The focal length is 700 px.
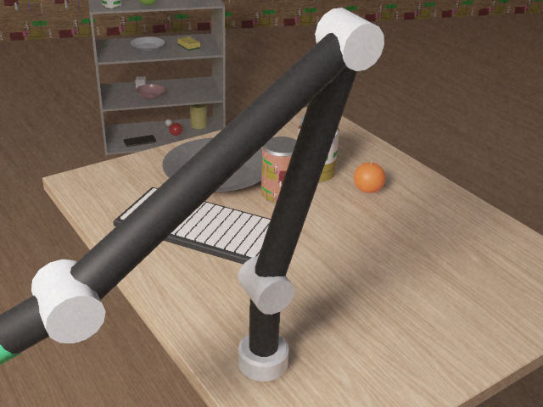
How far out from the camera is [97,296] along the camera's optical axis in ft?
2.05

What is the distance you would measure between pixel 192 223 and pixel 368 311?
0.35 metres

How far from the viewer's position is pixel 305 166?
0.81 metres

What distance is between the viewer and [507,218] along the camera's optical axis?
1.31m

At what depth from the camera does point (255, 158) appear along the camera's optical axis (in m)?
1.45

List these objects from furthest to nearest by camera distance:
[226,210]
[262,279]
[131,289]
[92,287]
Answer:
[226,210], [131,289], [262,279], [92,287]

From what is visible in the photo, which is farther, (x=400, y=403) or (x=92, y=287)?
(x=400, y=403)

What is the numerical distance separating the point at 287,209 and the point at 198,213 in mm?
454

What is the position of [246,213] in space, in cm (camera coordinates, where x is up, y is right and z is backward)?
(-1.8, -4.6, -127.3)

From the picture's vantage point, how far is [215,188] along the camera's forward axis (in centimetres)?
68.8

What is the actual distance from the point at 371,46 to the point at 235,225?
1.815ft

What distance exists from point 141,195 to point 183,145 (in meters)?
0.18

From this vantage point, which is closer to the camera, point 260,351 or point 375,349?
point 260,351

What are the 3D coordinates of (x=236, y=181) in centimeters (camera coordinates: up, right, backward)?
(4.5, -7.0, -138.7)

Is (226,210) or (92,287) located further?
(226,210)

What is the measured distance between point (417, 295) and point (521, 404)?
1116mm

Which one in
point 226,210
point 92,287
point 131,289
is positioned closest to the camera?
point 92,287

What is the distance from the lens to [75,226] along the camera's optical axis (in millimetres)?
1275

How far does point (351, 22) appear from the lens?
2.431ft

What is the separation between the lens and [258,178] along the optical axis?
1369 millimetres

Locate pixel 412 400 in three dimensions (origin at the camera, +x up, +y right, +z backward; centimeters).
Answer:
(-26.3, 18.8, -93.2)

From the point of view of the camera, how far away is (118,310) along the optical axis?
2300 millimetres

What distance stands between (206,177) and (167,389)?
1481 millimetres
